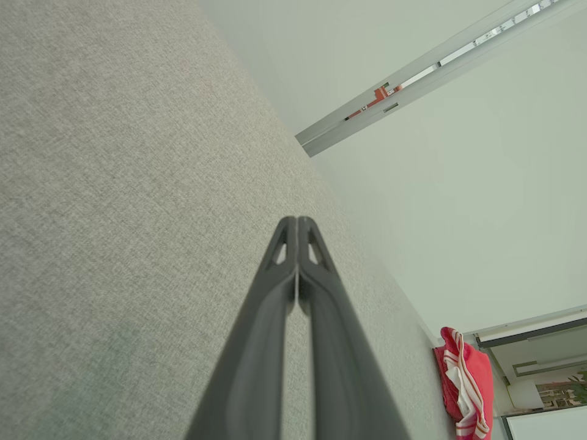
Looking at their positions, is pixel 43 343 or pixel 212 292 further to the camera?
pixel 212 292

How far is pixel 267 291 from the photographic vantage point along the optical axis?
7.2 cm

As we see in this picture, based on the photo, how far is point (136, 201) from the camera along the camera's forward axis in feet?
0.561

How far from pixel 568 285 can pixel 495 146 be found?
0.605m

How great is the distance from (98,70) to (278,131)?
22.0 cm

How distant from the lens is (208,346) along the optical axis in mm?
177

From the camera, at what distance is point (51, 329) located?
12.2 centimetres

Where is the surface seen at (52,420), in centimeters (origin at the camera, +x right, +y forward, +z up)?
(-9.6, 11.4, -8.1)

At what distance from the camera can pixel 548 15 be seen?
0.542m

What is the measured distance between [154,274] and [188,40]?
244 millimetres

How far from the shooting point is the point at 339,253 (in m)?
0.367

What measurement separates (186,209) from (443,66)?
0.670m

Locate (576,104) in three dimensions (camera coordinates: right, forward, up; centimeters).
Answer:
(62.8, 62.9, 25.4)

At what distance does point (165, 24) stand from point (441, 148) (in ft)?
2.234

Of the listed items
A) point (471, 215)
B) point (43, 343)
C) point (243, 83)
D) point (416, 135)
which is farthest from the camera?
point (471, 215)

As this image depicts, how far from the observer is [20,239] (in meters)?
0.122

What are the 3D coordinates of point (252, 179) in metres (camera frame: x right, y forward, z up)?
(-0.038, 0.276, 0.038)

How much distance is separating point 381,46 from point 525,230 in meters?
0.663

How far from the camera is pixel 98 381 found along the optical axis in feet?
0.425

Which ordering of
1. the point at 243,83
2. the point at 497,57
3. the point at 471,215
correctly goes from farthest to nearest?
the point at 471,215
the point at 497,57
the point at 243,83

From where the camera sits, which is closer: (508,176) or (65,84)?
(65,84)

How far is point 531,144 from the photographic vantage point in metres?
0.698

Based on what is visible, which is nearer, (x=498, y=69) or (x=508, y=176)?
(x=498, y=69)
